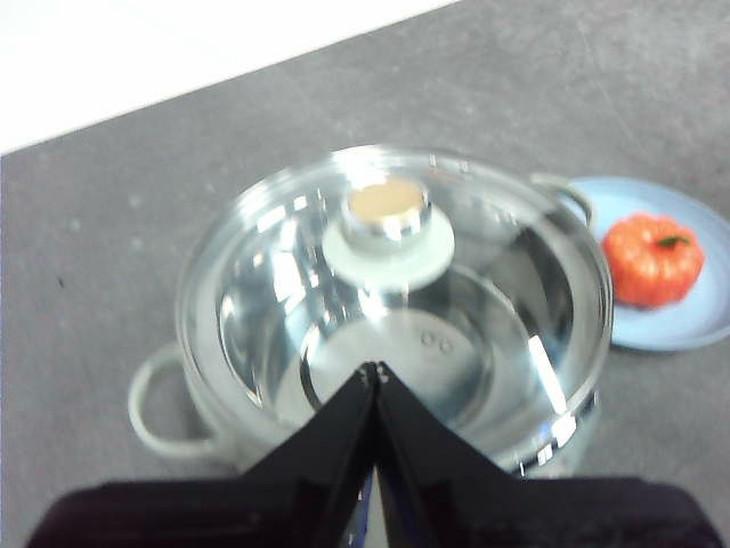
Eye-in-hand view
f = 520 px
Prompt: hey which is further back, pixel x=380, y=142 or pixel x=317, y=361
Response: pixel x=380, y=142

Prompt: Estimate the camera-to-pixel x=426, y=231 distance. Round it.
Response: About 26 cm from the camera.

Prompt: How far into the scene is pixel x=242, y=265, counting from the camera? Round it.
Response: Somewhere near 34 cm.

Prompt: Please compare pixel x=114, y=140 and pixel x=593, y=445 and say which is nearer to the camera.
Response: Going with pixel x=593, y=445.

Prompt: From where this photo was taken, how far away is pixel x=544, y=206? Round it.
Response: The depth is 33 cm.

